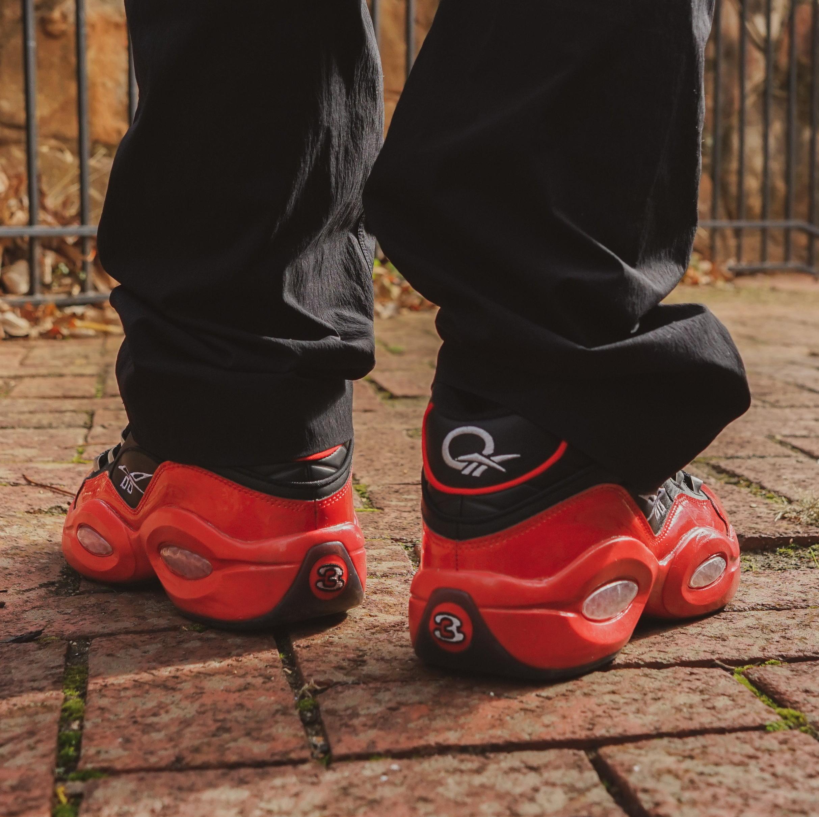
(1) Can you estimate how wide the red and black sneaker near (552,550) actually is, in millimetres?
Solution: 117 millimetres.
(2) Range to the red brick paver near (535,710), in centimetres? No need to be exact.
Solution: 74 centimetres.
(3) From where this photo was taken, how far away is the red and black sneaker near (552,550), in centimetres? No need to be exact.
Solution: 77 centimetres.
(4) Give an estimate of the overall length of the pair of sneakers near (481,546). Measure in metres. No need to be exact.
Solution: 0.34 metres.
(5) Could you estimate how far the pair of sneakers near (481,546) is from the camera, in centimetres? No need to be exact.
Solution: 77 centimetres.
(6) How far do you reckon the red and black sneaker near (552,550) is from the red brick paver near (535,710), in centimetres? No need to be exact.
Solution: 8 centimetres.
